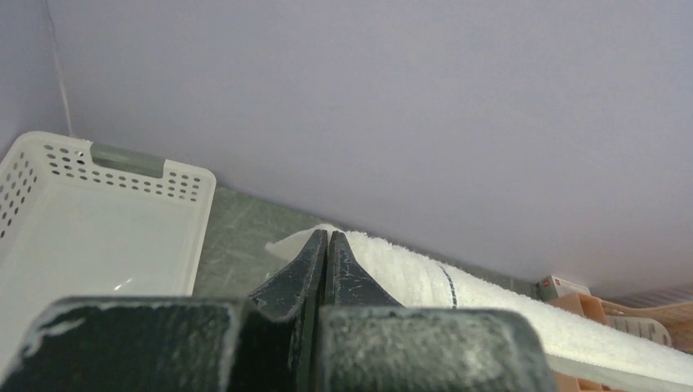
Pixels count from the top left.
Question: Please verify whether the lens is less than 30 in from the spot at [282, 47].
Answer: yep

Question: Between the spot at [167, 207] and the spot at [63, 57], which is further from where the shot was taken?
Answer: the spot at [167, 207]

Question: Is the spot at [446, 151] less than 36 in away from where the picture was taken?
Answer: yep

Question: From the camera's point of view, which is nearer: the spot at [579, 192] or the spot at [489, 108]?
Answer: the spot at [489, 108]

